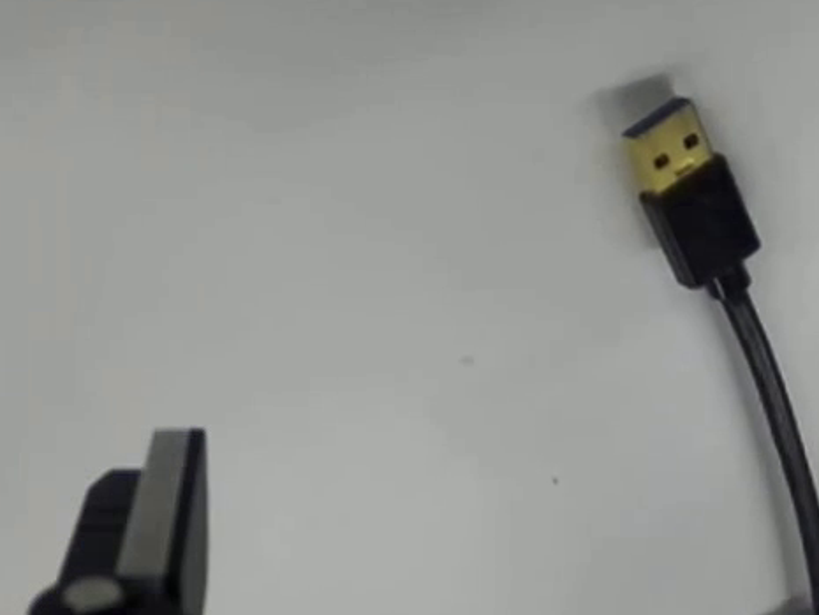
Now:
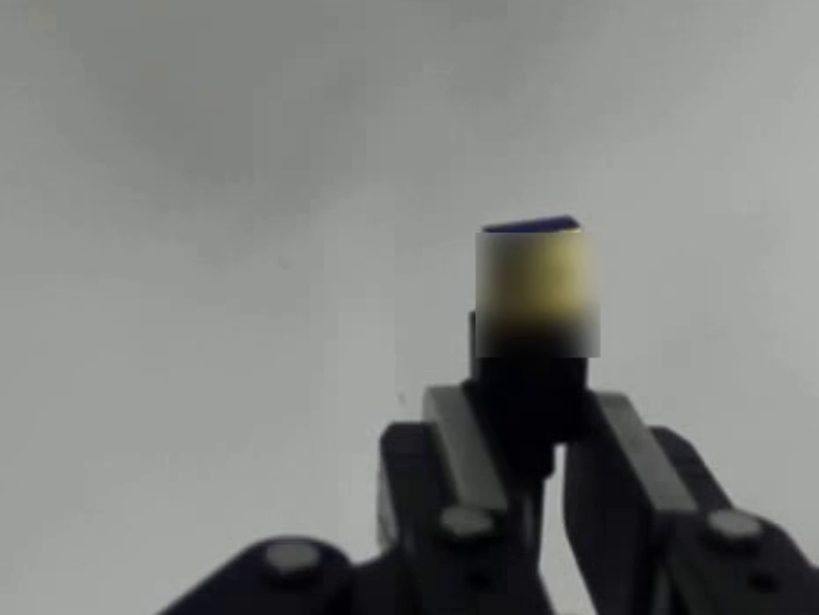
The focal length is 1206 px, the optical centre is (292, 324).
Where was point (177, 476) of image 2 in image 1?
[339, 538]
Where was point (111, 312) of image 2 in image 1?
[303, 395]
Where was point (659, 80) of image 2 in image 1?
out of view
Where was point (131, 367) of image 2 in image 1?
[313, 443]
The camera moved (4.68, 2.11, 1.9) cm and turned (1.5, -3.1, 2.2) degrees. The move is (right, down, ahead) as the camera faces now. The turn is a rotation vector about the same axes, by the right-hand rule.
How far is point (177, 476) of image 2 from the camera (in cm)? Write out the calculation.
In image 1: (339, 538)
Lens distortion: small
Without the rotation = (339, 538) rotated by (-1.5, 3.1, -2.2) degrees = (414, 568)
Disparity in x = 414 - 177 = 237 px
Pixels from centre = 414 - 292 = 122 px
Depth = (focal length * move right - pixels from centre * move ahead) / disparity = (1206 * 4.68 - 122 * 1.9) / 237 = (5644.08 - 231.8) / 237 = 5412.28 / 237 = 22.8 cm
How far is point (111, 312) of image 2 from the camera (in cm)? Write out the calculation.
In image 1: (303, 395)
Lens distortion: small
Without the rotation = (303, 395) rotated by (-1.5, 3.1, -2.2) degrees = (372, 425)
Disparity in x = 372 - 111 = 261 px
Pixels from centre = 372 - 292 = 80 px
Depth = (focal length * move right - pixels from centre * move ahead) / disparity = (1206 * 4.68 - 80 * 1.9) / 261 = (5644.08 - 152) / 261 = 5492.08 / 261 = 21.0 cm
